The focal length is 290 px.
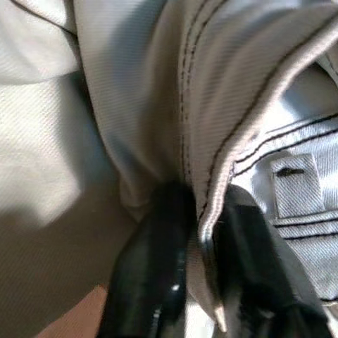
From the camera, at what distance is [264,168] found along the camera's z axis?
9.6 centimetres

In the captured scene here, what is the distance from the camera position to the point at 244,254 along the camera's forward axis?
61 millimetres

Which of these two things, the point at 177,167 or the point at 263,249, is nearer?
the point at 263,249

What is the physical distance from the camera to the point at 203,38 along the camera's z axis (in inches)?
2.63

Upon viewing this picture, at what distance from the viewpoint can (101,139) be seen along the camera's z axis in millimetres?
94

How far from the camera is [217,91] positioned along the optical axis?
0.062 m

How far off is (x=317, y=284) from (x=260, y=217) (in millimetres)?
42

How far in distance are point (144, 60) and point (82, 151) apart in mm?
34

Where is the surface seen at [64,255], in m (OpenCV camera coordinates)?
(-0.031, 0.026, 0.087)

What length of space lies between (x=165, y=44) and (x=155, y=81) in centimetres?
1.0

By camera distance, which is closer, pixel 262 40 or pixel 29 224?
pixel 262 40

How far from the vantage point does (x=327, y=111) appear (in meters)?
0.095

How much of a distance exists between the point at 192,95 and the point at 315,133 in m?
0.051

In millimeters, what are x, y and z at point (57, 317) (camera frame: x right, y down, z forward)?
(-32, 42, 82)

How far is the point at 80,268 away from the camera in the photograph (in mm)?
88

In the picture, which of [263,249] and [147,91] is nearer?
[263,249]

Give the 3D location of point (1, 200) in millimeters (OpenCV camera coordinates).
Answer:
(-45, 9, 79)

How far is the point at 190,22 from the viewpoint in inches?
2.78

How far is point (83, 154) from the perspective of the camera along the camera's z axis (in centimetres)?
9.3

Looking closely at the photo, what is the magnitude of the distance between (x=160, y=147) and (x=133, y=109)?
1.4 centimetres
